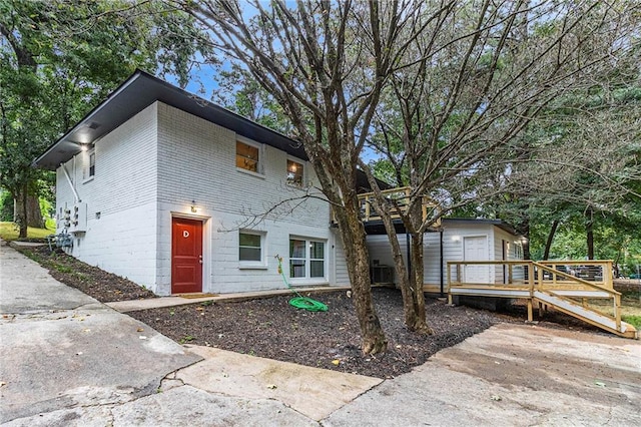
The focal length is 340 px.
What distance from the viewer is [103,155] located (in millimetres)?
9758

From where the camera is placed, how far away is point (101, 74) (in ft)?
42.6

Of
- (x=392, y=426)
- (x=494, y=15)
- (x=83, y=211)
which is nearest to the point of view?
(x=392, y=426)

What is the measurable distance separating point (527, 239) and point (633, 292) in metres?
4.59

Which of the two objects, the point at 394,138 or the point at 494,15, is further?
the point at 394,138

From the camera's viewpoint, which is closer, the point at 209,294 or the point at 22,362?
the point at 22,362

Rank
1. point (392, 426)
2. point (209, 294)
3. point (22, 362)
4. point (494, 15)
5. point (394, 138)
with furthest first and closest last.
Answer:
1. point (394, 138)
2. point (209, 294)
3. point (494, 15)
4. point (22, 362)
5. point (392, 426)

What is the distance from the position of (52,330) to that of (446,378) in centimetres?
517

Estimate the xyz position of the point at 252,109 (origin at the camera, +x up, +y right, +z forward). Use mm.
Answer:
(4165, -2716, 13828)

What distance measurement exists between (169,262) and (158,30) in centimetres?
480

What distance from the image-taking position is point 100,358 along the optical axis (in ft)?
12.9

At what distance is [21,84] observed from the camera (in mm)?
11656

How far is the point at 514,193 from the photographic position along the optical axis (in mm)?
6137

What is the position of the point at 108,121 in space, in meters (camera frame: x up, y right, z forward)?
(2.42, -5.58, 9.07)

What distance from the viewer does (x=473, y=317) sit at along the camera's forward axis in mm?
9070

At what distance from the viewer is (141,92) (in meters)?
7.61

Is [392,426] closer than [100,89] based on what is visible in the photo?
Yes

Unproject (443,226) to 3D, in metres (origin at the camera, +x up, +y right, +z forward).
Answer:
(-0.47, 4.65, 13.03)

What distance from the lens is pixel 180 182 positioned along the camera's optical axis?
27.3ft

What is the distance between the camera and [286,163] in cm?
1152

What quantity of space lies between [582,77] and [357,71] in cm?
380

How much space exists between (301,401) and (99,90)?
15877 mm

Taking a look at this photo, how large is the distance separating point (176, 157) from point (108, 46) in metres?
7.63
